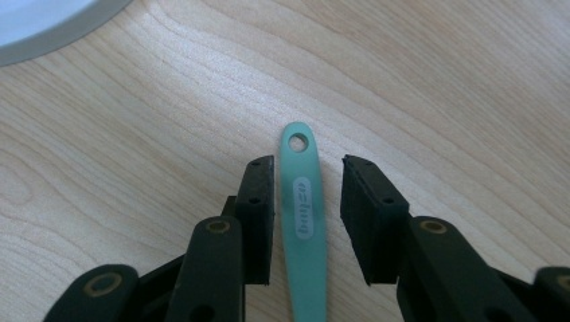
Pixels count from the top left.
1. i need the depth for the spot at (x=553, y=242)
Close to 5.2 in.
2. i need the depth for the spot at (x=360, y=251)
Close to 3.3 in.
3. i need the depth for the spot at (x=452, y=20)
Close to 5.1 in.
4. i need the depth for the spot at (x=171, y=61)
Close to 4.8 in.
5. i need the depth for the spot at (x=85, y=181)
Close to 4.6 in.
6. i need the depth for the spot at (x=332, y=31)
Close to 5.0 in.
